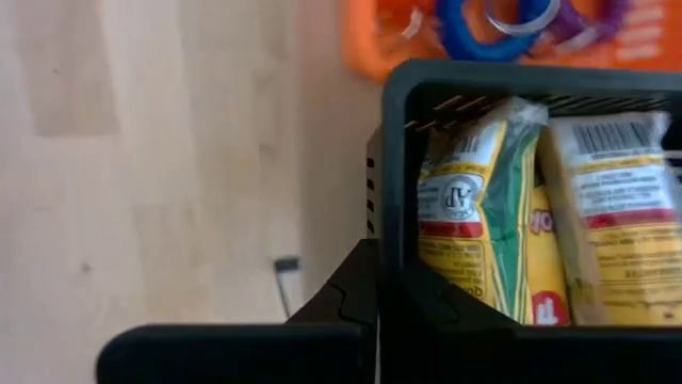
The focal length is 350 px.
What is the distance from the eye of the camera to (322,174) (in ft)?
0.932

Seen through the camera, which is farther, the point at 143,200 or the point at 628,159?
the point at 143,200

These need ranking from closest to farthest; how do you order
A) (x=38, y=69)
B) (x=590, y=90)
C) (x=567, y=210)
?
(x=590, y=90)
(x=567, y=210)
(x=38, y=69)

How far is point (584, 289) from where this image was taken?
0.333 feet

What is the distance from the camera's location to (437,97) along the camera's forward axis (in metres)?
0.088

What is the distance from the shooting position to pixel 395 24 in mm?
275

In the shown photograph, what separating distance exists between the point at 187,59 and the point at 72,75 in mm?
72

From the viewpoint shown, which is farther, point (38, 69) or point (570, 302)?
point (38, 69)

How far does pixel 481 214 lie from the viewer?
0.092 metres

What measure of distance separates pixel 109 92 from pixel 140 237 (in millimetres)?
104

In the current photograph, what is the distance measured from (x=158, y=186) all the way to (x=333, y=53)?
0.166m

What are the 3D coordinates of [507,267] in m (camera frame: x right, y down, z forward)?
(0.045, 0.020, 0.093)

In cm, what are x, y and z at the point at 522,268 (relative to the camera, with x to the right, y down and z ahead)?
(5.0, 2.1, 9.6)

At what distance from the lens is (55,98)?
0.225 meters

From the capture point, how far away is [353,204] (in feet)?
0.971

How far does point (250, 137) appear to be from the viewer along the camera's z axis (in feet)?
0.864

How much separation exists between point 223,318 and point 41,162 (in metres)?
0.170
